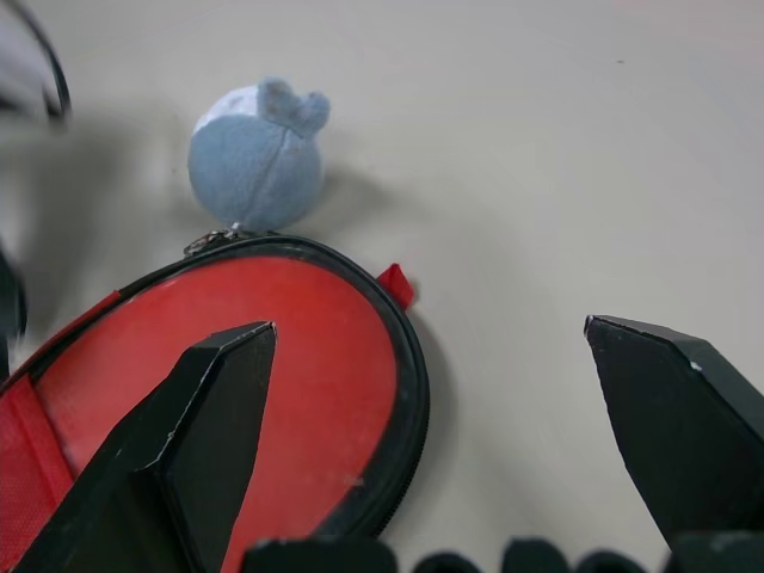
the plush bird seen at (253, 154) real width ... 3 inches
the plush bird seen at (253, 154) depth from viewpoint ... 10 inches
